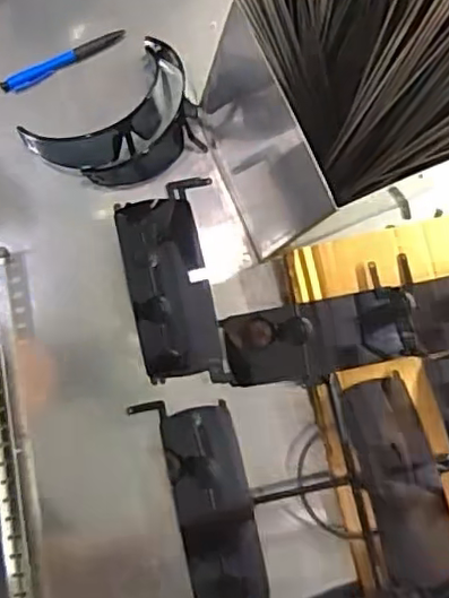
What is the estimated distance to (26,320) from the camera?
560 mm

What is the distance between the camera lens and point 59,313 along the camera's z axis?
116.4cm

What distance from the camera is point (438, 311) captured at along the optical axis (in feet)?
2.170

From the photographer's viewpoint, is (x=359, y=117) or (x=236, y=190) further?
(x=236, y=190)

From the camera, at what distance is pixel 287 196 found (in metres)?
0.628

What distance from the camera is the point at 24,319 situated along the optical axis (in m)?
0.559

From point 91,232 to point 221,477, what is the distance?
591mm

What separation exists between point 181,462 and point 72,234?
0.577m

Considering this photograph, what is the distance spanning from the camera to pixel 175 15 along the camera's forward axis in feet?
2.072

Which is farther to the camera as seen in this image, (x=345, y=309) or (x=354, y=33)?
(x=345, y=309)

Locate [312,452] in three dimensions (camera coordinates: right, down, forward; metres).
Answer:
(0.071, 0.125, 0.607)

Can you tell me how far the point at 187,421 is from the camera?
0.676 m

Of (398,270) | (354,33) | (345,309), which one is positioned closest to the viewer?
(354,33)

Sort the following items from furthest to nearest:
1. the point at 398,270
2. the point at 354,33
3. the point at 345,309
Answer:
the point at 345,309 > the point at 398,270 > the point at 354,33

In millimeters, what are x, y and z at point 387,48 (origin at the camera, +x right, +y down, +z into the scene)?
(106, -163, 428)

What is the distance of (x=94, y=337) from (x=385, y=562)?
2.280ft

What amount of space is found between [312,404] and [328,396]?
0.048 ft

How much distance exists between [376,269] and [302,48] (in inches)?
8.17

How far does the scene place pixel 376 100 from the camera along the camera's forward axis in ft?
1.492

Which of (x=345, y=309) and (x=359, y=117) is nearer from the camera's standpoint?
(x=359, y=117)

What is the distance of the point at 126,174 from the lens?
1.866ft

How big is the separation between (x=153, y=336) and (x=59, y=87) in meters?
0.260

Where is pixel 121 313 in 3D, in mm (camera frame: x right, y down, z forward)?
(-181, 23, 1174)
